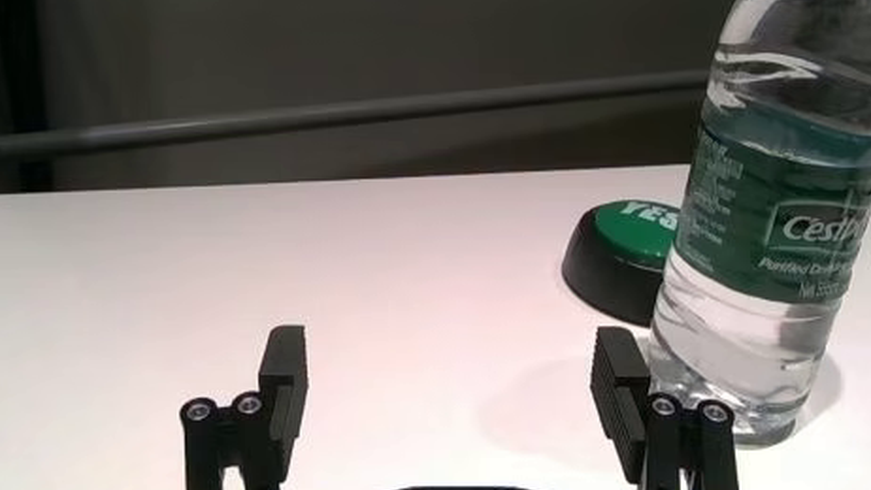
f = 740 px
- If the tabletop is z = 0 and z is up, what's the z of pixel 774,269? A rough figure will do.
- About 8 cm.
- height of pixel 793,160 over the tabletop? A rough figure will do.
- About 12 cm.
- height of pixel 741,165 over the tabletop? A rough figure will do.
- About 12 cm.
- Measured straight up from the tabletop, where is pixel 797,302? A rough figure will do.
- About 7 cm.
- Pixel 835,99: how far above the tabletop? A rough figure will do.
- About 15 cm.
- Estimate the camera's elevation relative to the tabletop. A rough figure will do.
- About 21 cm.
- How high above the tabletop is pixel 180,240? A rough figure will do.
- About 0 cm.
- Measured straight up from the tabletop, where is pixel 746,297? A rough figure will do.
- About 7 cm.
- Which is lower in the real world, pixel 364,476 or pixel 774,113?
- Pixel 364,476.
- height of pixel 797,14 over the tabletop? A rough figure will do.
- About 17 cm.
